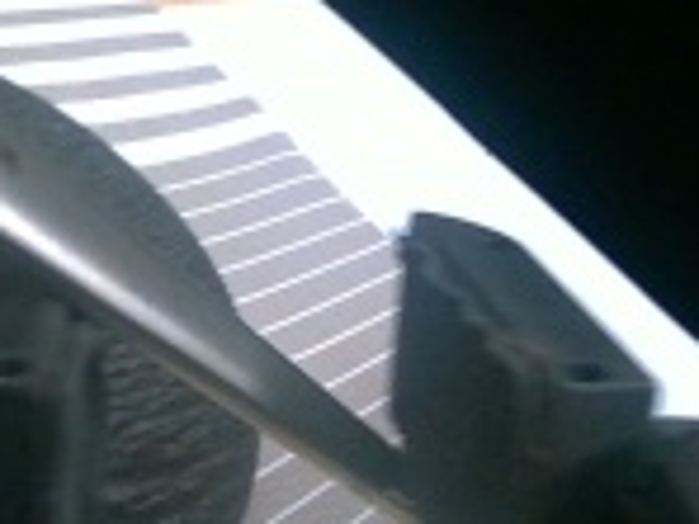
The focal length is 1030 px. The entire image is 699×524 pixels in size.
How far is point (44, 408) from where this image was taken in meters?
0.079

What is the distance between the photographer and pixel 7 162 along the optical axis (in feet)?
0.267

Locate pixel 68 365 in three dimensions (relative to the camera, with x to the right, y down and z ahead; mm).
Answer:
(-24, 9, 84)

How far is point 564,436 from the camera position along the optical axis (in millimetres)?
79

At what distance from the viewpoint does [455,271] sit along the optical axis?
0.096m

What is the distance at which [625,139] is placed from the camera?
1.094 m

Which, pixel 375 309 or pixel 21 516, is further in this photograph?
pixel 375 309

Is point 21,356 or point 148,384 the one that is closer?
point 21,356

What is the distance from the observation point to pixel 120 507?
0.232 m

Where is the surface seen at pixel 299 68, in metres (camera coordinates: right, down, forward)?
(-0.024, -0.087, 0.468)

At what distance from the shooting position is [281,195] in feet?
1.262

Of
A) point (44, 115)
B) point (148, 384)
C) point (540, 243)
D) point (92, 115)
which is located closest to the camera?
point (148, 384)

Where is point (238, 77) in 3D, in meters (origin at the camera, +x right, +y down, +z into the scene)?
(-0.048, -0.078, 0.432)

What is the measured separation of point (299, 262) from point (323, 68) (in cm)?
14.9

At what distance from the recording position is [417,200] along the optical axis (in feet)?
1.432

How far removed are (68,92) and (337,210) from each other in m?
0.111

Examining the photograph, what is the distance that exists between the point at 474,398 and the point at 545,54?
1071 mm

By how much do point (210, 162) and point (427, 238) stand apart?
28.0cm

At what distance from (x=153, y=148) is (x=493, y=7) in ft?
2.762

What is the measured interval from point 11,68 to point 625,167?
0.844 meters

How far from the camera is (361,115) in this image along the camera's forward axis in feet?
1.519

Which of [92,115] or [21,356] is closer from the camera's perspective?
[21,356]

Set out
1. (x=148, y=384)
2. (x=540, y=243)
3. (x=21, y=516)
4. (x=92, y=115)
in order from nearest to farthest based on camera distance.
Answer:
(x=21, y=516) → (x=148, y=384) → (x=92, y=115) → (x=540, y=243)
